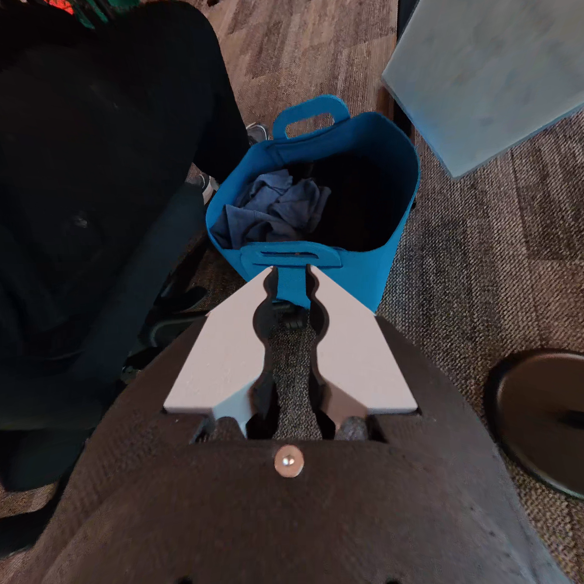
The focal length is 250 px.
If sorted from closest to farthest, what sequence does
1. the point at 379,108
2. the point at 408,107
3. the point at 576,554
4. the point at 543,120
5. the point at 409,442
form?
1. the point at 409,442
2. the point at 543,120
3. the point at 576,554
4. the point at 408,107
5. the point at 379,108

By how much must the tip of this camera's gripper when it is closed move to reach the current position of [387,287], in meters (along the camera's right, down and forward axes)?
(0.246, 0.004, 0.477)

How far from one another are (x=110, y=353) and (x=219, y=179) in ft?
1.661

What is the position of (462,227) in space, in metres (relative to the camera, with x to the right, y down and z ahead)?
(0.430, -0.162, 0.618)

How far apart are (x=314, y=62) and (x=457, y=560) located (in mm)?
1467

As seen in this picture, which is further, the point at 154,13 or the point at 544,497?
the point at 544,497

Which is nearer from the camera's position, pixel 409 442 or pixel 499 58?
pixel 409 442

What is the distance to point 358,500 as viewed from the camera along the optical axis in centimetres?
4.4

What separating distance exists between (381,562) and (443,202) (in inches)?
30.90

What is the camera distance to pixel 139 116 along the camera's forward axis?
265mm

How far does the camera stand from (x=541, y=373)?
1.480 ft

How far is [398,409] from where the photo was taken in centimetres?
6.3

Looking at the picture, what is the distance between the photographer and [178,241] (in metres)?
0.346

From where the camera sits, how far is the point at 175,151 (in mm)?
305

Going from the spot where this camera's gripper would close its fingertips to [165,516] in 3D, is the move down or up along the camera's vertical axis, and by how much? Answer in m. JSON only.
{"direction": "down", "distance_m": 0.053}

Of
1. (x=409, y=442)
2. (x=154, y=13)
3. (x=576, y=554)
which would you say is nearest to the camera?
(x=409, y=442)

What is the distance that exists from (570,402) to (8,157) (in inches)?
30.99

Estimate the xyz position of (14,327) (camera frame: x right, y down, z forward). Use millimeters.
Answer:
(-232, 30, 205)

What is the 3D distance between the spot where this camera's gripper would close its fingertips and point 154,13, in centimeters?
40.0

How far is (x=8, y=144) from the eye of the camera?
0.180 meters

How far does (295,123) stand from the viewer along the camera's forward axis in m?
0.972

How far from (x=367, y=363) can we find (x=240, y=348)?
0.132ft

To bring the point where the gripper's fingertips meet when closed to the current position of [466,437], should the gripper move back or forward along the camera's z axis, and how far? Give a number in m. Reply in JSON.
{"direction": "back", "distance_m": 0.095}

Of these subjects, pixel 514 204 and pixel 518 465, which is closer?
pixel 518 465

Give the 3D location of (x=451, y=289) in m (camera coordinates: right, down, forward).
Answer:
(0.376, -0.007, 0.579)

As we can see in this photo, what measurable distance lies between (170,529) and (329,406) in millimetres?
45

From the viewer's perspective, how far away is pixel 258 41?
4.267ft
